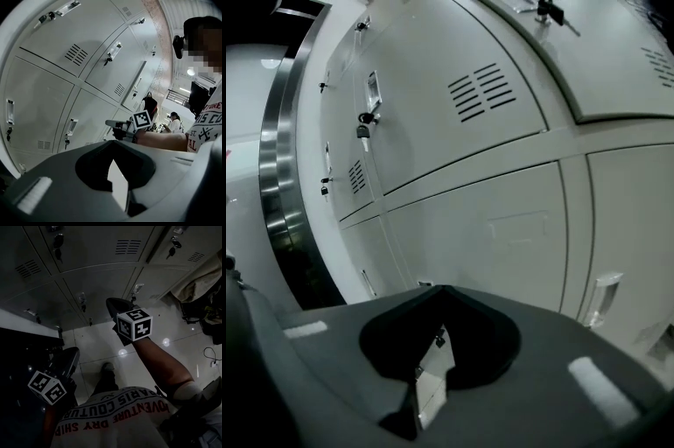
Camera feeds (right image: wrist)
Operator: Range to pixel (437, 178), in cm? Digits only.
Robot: 16.8
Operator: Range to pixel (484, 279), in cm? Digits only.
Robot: 18.1
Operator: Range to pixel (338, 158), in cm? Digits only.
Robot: 28.5
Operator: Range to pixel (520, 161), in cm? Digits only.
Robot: 11.9
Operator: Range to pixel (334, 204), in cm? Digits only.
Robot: 36.8
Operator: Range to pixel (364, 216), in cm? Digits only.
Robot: 28.1
